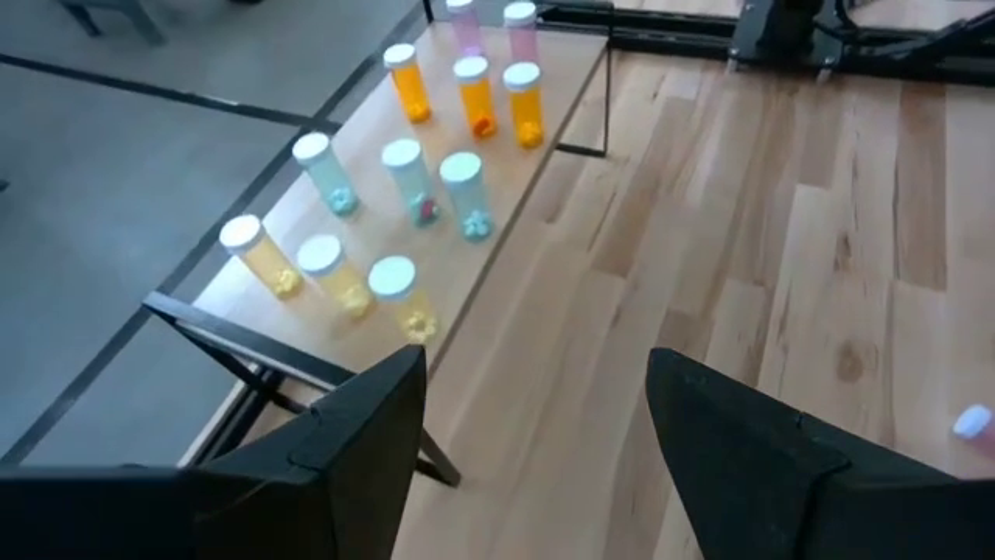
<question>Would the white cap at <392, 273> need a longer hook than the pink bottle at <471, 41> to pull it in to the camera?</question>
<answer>no</answer>
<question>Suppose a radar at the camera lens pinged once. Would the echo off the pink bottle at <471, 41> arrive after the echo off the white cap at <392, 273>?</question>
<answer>yes</answer>
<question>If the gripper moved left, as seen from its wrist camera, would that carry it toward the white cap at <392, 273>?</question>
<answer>yes</answer>
